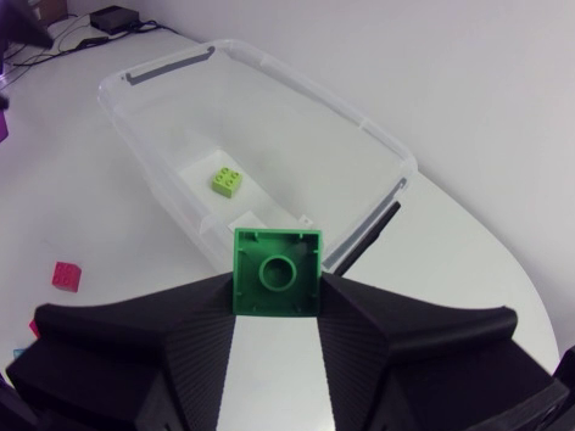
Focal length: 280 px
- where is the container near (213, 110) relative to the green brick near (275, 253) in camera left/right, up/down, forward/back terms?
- 9.3 cm to the left / 15.3 cm up / 27.0 cm forward
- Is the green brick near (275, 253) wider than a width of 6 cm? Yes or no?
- no
